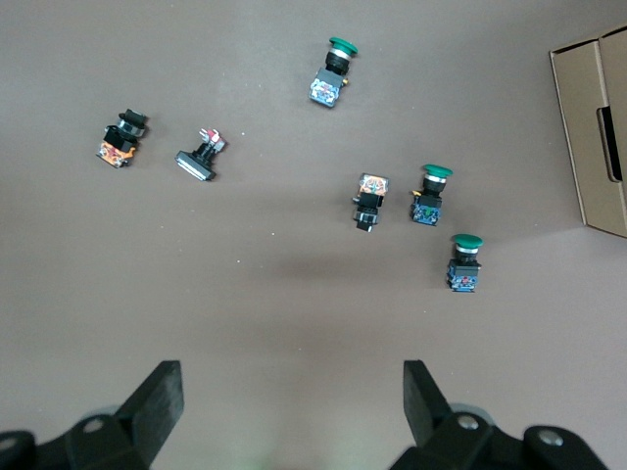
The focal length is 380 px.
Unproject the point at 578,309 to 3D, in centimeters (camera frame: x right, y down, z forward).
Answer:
(39.7, 11.1, 56.8)

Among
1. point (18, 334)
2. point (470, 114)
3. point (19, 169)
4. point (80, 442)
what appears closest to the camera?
point (80, 442)

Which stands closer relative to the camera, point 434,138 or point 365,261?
point 434,138

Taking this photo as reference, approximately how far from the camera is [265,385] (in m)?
0.620

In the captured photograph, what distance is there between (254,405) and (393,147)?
1.541ft

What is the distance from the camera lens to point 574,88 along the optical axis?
45.8 centimetres

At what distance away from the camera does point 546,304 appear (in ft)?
1.860

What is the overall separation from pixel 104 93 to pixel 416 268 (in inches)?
19.69

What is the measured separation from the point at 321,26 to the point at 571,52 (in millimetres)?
301

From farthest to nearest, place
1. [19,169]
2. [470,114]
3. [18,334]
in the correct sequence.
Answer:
[18,334], [19,169], [470,114]

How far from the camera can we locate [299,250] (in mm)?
557

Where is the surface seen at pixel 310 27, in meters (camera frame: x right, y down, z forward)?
(-0.008, -0.266, 0.480)

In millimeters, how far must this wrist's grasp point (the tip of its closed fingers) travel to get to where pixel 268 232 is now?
398

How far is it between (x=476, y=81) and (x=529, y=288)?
1.011 ft

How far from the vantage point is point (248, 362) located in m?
0.610

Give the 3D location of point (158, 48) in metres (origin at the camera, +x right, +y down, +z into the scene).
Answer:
(-0.207, -0.246, 0.492)

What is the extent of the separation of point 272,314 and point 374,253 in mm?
183

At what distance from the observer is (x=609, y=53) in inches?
15.41

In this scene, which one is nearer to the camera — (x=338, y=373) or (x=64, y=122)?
(x=64, y=122)

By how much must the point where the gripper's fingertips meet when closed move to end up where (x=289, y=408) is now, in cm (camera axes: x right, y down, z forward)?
(-3.4, 22.8, 46.7)

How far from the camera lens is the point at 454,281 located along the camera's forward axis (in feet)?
1.754

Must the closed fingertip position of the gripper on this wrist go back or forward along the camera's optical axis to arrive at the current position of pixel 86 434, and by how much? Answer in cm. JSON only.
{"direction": "back", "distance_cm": 6.1}

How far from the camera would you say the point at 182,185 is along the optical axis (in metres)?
0.538

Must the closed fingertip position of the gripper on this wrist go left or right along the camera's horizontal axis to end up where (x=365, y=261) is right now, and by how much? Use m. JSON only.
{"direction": "right", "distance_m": 0.084}

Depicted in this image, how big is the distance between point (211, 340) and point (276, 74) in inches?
16.07

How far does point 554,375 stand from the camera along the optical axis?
59.8 centimetres

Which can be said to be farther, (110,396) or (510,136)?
(110,396)
